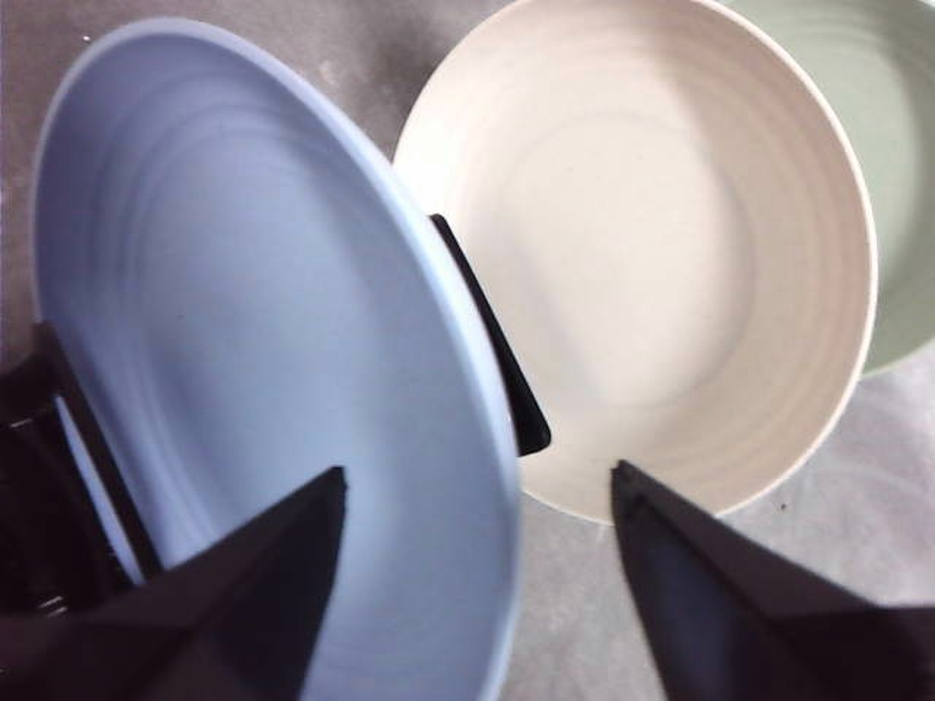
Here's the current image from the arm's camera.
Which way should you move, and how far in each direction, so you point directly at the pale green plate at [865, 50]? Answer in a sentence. Lining the jaws up with the pale green plate requires a translation of 17.2 cm to the right and 9.3 cm up.
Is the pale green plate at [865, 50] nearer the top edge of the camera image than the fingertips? Yep.
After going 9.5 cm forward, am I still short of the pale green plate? Yep.
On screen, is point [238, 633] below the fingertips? Yep.
